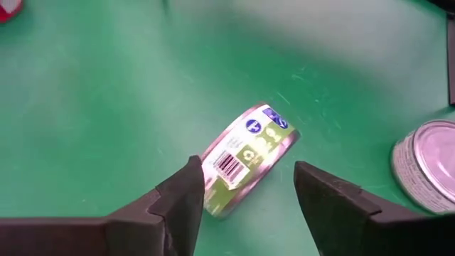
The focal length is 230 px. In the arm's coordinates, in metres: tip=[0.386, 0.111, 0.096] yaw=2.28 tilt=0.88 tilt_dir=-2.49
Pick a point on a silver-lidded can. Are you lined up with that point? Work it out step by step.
Silver-lidded can: pixel (424, 152)
Going straight down, the gripper lands at: (247, 179)
Gap right in the image ~ 0.161 m
Gap up in the image ~ 0.043 m
Image right, in the arm's axes = (cos(yaw), sin(yaw)) = (cos(2.28), sin(2.28)) = (-0.651, 0.759)
Image up, in the arm's axes = (-sin(yaw), cos(yaw)) = (-0.759, -0.651)
Move = gap right * image right + gap up * image up = 0.161 * (-0.651, 0.759) + 0.043 * (-0.759, -0.651) = (-0.137, 0.094) m
New position = tip + move = (0.386, 0.111) + (-0.137, 0.094) = (0.249, 0.205) m
Distance to move = sqrt((-0.137)**2 + 0.094**2) = 0.166 m
Lined up (within 0.02 m)? 0.166 >= 0.02, so no
